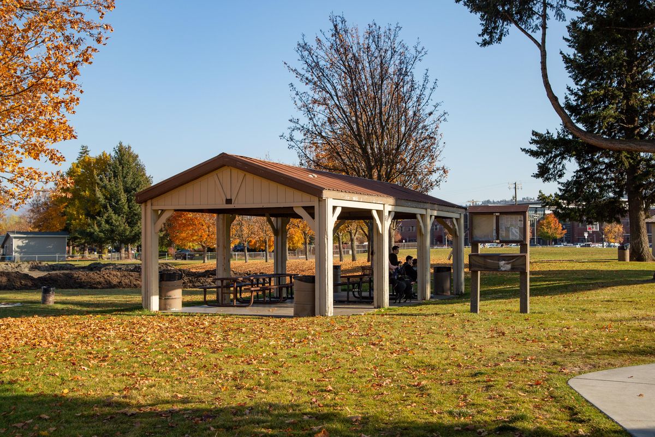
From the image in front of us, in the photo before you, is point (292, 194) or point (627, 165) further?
point (627, 165)

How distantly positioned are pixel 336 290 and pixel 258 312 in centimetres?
605

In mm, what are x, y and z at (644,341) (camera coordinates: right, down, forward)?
(5102, 1982, 9789)

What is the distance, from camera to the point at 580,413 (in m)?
5.89

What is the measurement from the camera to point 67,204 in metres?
61.9

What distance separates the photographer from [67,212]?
60.1 meters

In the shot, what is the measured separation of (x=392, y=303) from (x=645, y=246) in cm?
2303

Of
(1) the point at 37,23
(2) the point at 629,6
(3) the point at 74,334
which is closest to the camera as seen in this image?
(3) the point at 74,334

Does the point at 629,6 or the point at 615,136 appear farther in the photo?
the point at 615,136

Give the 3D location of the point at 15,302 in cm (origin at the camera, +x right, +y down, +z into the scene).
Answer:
(-1018, 273, 1984)

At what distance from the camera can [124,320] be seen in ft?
45.4

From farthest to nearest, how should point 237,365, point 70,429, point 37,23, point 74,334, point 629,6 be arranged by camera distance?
1. point 629,6
2. point 37,23
3. point 74,334
4. point 237,365
5. point 70,429

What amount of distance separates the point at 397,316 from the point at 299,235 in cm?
4239

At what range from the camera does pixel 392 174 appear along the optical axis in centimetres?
2981

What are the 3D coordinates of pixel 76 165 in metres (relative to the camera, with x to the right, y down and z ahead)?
(-25.90, -5.43, 62.66)

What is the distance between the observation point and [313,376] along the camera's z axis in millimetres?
7891

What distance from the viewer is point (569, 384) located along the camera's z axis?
22.9 feet

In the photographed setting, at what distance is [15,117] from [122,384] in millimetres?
9231

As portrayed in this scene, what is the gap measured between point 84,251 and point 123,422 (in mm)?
71342

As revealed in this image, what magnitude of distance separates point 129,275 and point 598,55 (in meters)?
24.0

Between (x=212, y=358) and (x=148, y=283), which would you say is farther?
(x=148, y=283)

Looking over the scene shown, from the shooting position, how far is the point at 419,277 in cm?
1838

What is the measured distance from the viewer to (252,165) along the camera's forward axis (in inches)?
566
